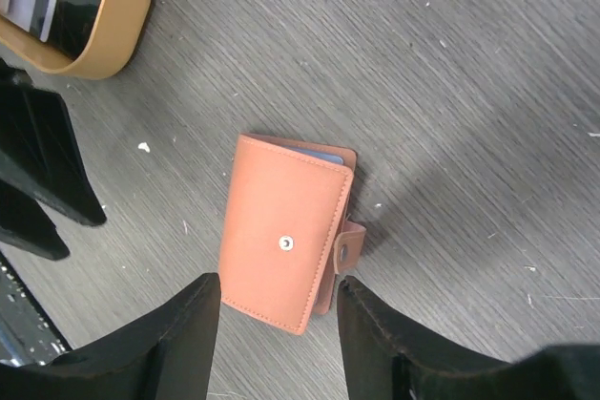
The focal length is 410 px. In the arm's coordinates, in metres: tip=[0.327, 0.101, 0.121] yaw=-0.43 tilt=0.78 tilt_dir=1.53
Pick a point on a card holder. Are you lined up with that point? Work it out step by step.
Card holder: pixel (290, 239)
Going straight down, the gripper lands at: (332, 243)
Error right in the picture ≈ -0.026 m
Error up in the picture ≈ 0.000 m
Picture right, in the arm's axes = (cos(yaw), sin(yaw)) = (cos(-0.43), sin(-0.43)) = (0.909, -0.417)
Picture up, in the arm's axes = (-sin(yaw), cos(yaw)) = (0.417, 0.909)
Move = error right × picture right + error up × picture up = -0.026 × (0.909, -0.417) + 0.000 × (0.417, 0.909) = (-0.024, 0.011) m
New position = tip + move = (0.327, 0.101) + (-0.024, 0.011) = (0.303, 0.112) m
Distance to move = √((-0.024)² + 0.011²) = 0.026 m
Lined up (within 0.02 m)? 0.026 ≥ 0.02, so no
